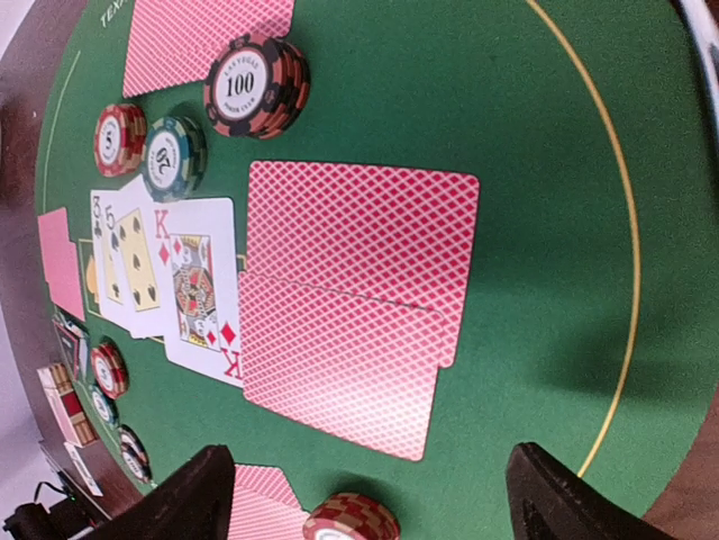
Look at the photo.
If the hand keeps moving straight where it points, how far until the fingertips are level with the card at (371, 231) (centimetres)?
Approx. 5.8 cm.

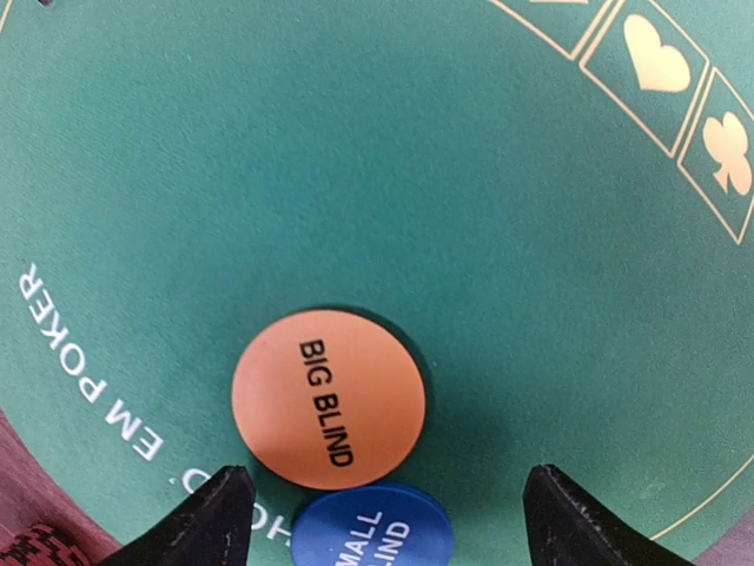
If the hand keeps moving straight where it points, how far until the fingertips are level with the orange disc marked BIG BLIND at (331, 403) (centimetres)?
Approx. 1.3 cm.

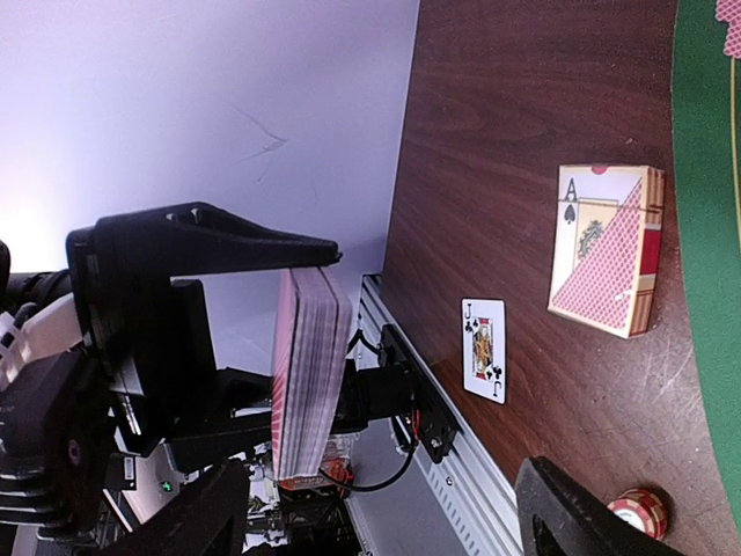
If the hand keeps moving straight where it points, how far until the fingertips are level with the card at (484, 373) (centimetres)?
Approx. 21.0 cm.

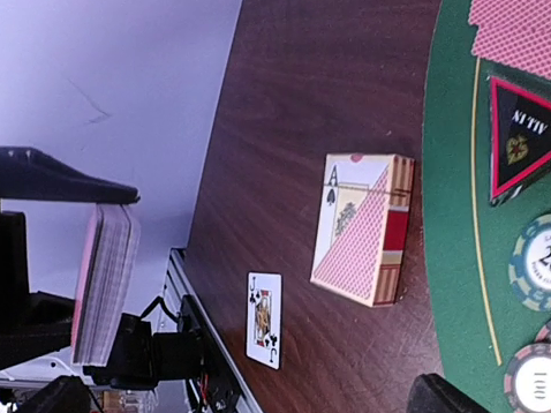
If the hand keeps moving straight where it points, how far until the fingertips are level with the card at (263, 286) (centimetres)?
Approx. 24.3 cm.

